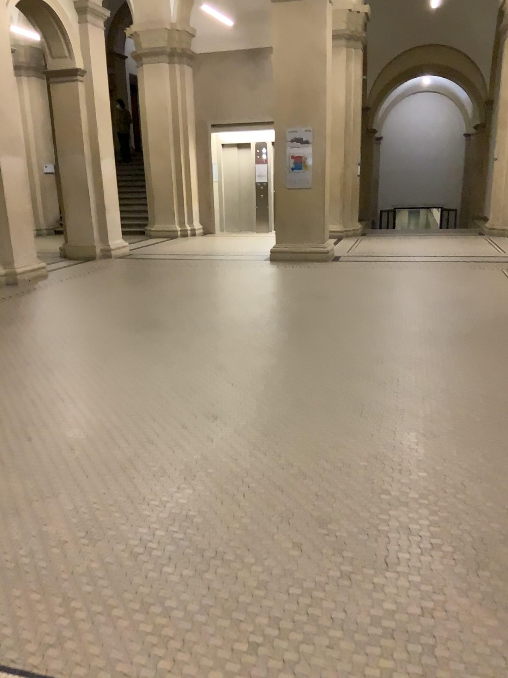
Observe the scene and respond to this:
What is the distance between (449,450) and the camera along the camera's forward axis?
9.52 feet

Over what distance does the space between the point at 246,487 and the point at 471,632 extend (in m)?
1.13

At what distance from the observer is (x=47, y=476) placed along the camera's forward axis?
108 inches

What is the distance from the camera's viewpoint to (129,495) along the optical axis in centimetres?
256

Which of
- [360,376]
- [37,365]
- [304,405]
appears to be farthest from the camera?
[37,365]

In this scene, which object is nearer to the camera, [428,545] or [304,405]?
[428,545]

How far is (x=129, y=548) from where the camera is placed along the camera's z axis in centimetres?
219

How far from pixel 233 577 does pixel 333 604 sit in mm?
369

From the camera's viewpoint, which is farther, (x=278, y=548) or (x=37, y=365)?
(x=37, y=365)

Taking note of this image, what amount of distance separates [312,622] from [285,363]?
256 cm

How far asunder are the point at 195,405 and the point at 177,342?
1.39 m

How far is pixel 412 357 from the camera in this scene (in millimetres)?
4293

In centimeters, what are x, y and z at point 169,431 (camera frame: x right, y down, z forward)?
(-47, 57, 319)

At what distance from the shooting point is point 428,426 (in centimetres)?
317

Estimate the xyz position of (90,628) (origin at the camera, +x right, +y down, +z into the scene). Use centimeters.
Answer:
(-52, 95, 181)

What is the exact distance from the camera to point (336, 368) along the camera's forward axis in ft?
13.5

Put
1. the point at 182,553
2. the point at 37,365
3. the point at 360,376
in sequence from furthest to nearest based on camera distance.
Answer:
the point at 37,365 → the point at 360,376 → the point at 182,553

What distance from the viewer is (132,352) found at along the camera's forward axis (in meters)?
4.61

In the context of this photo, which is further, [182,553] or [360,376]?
[360,376]

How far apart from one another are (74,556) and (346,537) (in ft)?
3.47

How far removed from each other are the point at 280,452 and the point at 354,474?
0.41 metres

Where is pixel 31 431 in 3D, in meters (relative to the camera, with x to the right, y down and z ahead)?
(-1.27, 0.57, 3.22)

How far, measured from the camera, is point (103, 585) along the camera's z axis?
200 cm
